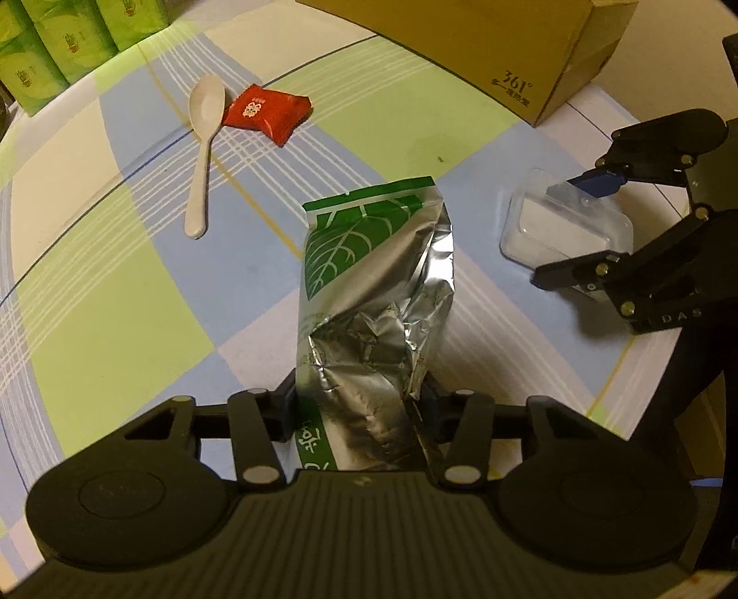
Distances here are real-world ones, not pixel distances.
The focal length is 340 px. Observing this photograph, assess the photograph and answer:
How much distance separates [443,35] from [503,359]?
0.835 ft

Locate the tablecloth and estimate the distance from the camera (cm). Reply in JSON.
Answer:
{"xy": [115, 257], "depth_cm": 18.7}

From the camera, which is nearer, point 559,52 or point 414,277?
point 414,277

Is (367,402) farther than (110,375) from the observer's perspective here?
No

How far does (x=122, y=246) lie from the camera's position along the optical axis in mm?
190

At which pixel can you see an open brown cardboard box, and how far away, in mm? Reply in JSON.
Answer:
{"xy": [507, 50], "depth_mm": 191}

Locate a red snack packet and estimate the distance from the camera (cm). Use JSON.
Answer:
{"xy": [267, 113], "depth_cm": 21.0}

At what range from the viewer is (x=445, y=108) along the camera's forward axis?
23.4cm

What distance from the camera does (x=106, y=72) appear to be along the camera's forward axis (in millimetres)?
264

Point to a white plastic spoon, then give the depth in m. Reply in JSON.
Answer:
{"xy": [206, 139], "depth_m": 0.218}

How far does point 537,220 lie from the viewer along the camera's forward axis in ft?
0.547

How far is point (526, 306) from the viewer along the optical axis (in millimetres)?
181

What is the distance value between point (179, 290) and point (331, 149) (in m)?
0.132

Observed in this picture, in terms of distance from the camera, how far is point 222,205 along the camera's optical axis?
0.659ft

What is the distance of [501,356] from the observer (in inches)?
6.73

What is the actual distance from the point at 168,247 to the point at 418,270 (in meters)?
0.157

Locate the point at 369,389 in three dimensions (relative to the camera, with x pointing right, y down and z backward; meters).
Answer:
(0.002, 0.033, -0.114)

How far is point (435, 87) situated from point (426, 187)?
0.540 ft

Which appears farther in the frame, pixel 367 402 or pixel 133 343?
pixel 133 343

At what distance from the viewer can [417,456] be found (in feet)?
0.361

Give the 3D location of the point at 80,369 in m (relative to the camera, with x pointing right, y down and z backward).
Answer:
(-0.179, 0.049, -0.160)
